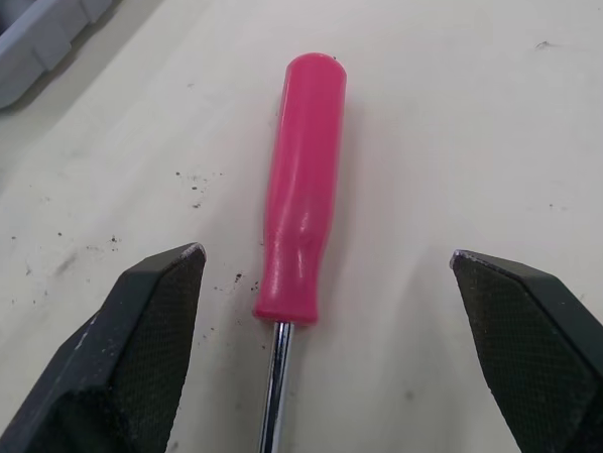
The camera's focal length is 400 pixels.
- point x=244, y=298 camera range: 12 cm
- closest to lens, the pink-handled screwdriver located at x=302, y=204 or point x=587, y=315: point x=587, y=315
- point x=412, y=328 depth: 11 cm
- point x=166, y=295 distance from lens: 7 cm
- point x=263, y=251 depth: 12 cm
